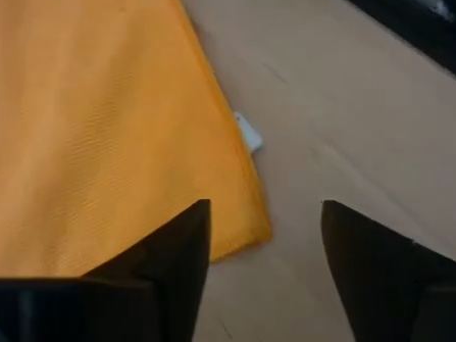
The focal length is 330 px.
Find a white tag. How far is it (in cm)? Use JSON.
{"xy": [248, 132], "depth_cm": 14.8}
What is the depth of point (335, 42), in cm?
15.4
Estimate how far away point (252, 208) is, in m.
0.14
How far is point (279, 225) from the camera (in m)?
0.13
